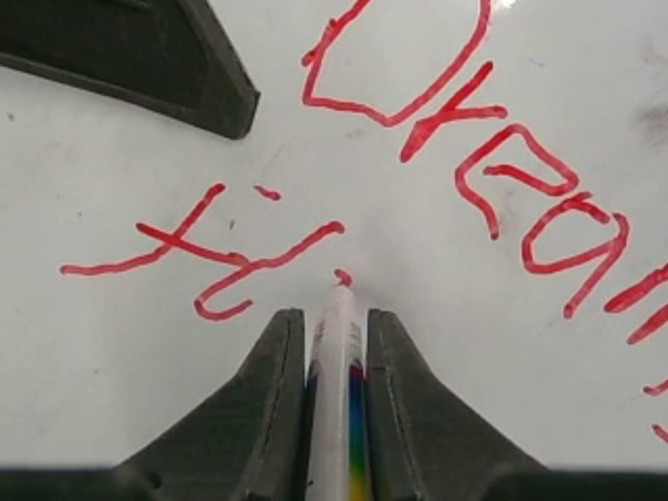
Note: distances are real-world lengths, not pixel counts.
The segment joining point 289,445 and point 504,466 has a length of 2.4 cm.
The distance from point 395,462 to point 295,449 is 2.1 cm.
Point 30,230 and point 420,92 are 11.6 cm apart.
